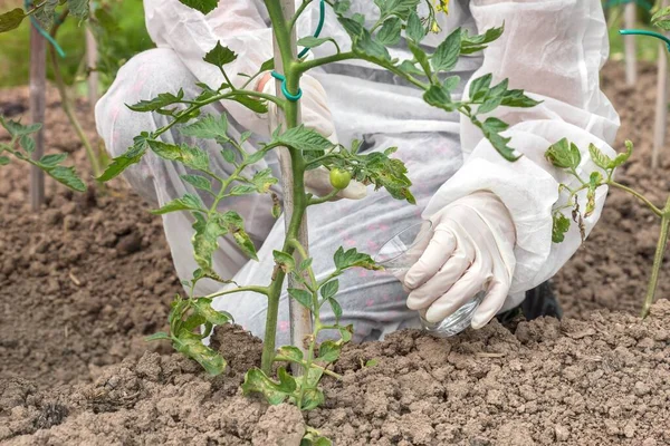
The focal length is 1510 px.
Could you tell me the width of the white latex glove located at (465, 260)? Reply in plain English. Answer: 10 cm, roughly.
